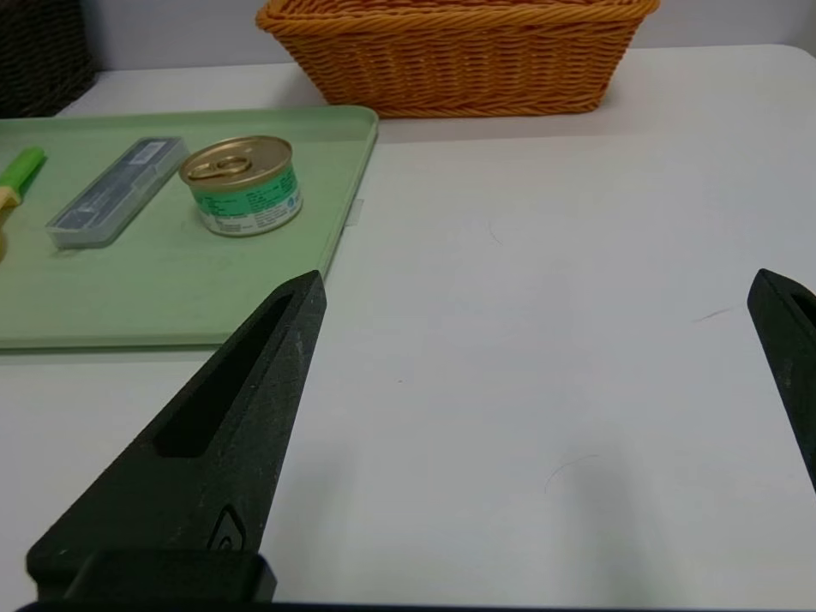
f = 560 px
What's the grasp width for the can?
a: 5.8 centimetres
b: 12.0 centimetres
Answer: a
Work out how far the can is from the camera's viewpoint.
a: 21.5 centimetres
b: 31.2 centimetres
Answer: b
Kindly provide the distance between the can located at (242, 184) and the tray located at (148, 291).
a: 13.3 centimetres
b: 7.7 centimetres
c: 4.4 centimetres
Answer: b
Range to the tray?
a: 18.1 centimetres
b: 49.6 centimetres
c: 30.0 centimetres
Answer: c
